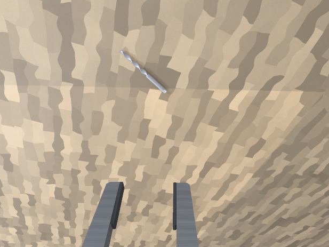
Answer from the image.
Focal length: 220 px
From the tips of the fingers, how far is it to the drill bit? Approx. 98 millimetres.
